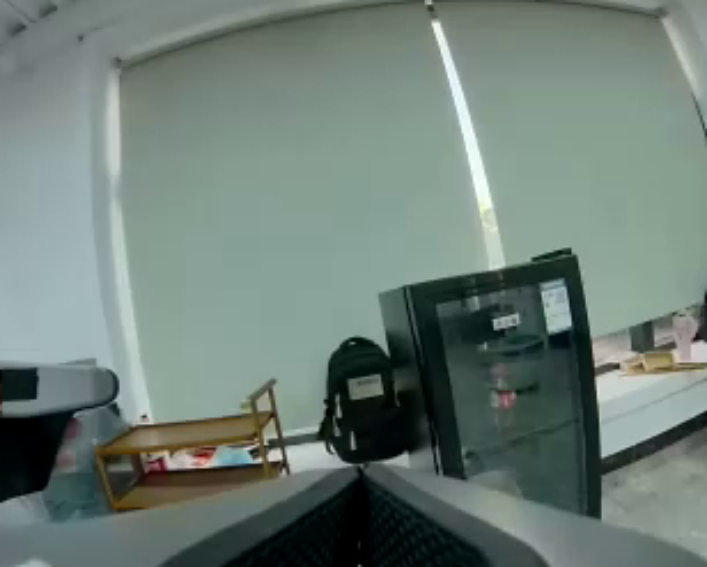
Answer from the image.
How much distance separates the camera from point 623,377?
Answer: 147.8 centimetres.
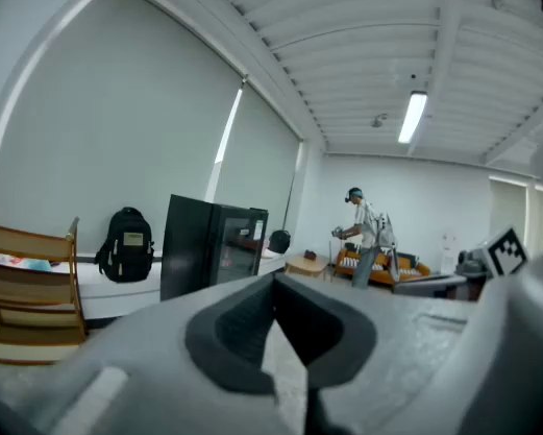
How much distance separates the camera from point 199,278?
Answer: 59.8 centimetres.
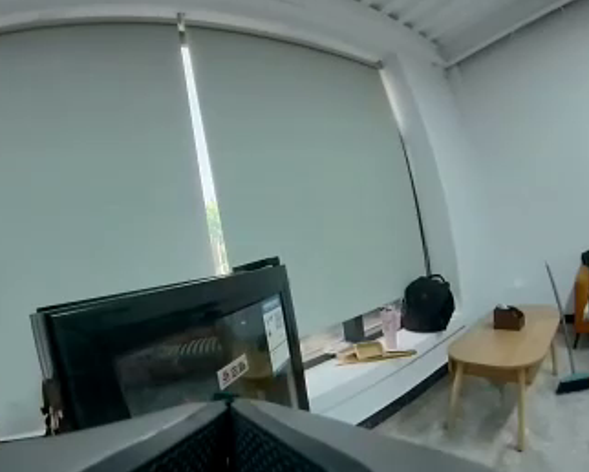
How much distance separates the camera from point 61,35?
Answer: 100.3 centimetres.
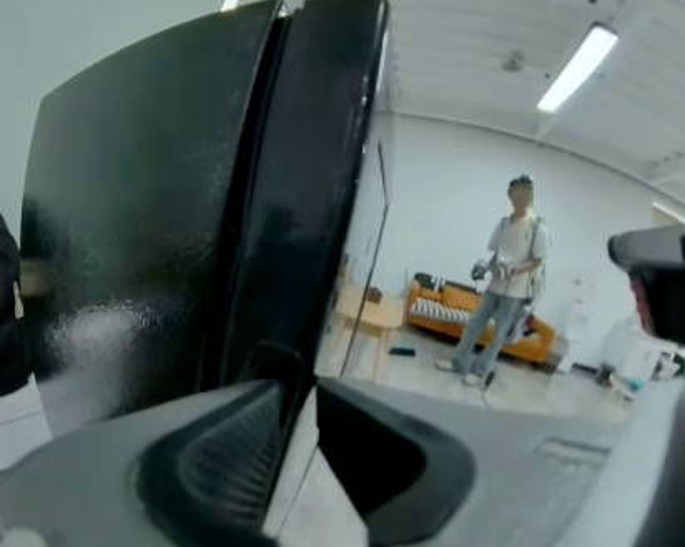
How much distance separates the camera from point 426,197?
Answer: 312.2 centimetres.
